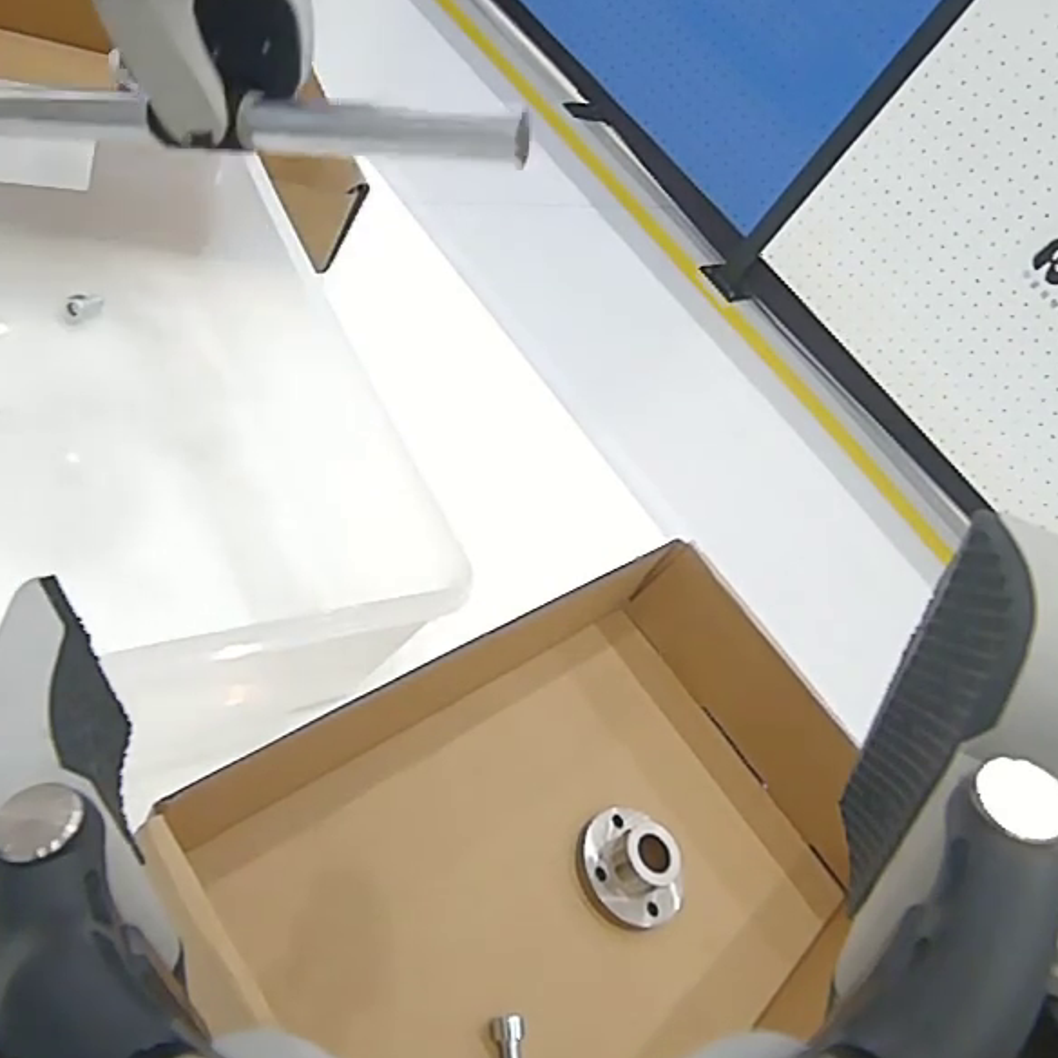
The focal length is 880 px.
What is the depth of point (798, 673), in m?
0.450
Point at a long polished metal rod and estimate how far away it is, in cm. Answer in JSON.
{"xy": [354, 124], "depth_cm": 26.1}
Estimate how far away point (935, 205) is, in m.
1.253
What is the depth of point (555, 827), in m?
0.383
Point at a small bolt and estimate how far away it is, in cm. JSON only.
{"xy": [511, 1042], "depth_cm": 31.2}
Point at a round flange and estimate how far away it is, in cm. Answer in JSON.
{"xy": [633, 861], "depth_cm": 37.3}
